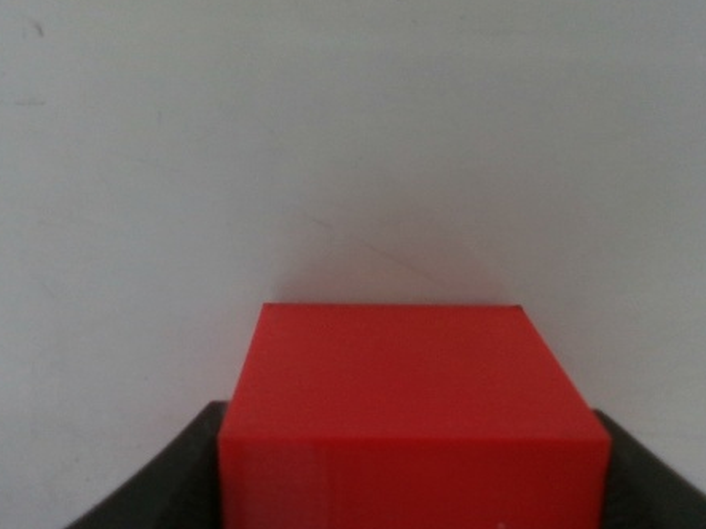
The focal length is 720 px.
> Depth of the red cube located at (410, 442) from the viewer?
9 cm.
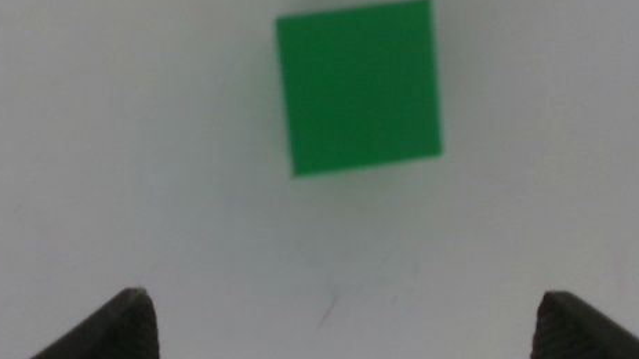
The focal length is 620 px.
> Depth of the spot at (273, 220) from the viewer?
25 cm.
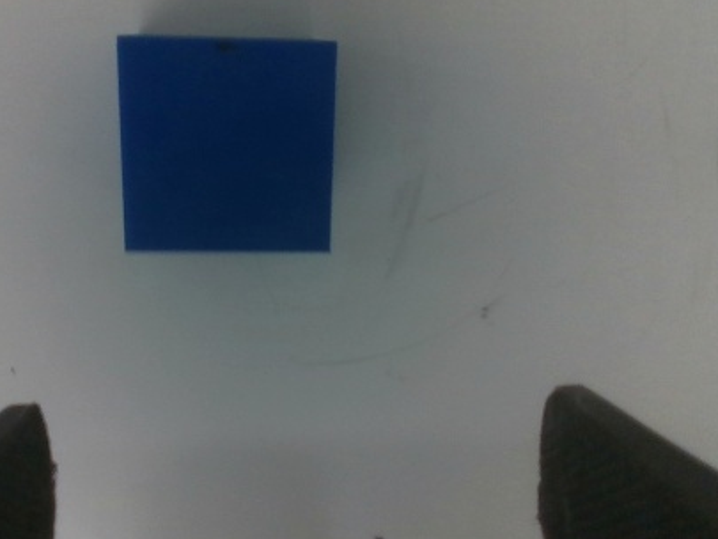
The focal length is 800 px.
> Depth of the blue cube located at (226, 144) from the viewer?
19 cm.
